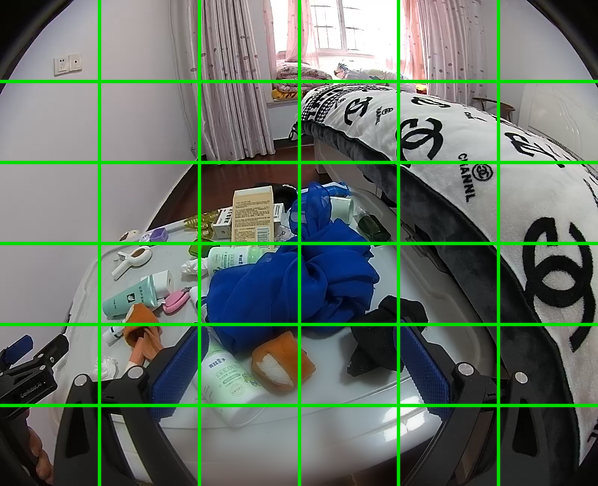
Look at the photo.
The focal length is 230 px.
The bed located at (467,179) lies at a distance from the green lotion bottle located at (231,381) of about 12.1in.
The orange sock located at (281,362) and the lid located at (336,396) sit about 2.6in from each other.
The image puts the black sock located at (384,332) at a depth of 7.5in.
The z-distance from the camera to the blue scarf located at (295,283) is 8.4in.
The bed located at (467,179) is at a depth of 7.7in.
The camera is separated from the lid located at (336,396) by 7.3in.
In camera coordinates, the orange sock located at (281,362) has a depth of 6.9in.
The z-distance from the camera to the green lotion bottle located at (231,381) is 6.3in.
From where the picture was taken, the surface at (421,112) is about 12.0in away.
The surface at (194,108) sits 55.4in from the camera.
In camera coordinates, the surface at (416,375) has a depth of 3.1in.
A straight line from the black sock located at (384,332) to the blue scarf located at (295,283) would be 3.7in long.
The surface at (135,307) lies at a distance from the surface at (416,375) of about 12.3in.
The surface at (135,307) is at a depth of 9.5in.
